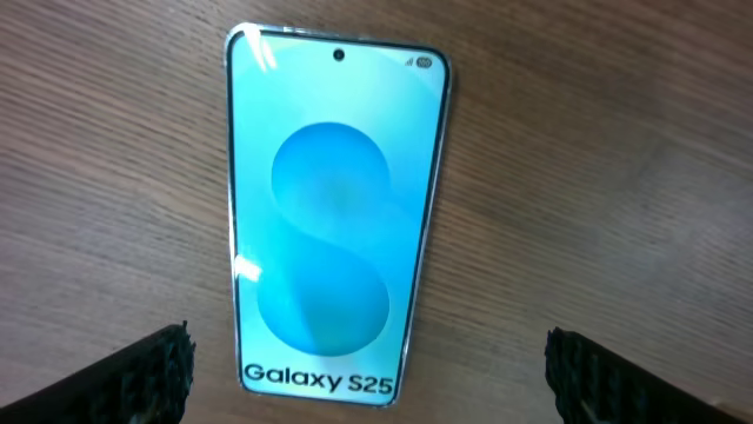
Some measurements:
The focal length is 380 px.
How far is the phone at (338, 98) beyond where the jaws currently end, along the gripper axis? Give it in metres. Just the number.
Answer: 0.054
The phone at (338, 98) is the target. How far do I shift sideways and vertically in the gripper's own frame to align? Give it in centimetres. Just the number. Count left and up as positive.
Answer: (1.2, 5.2)
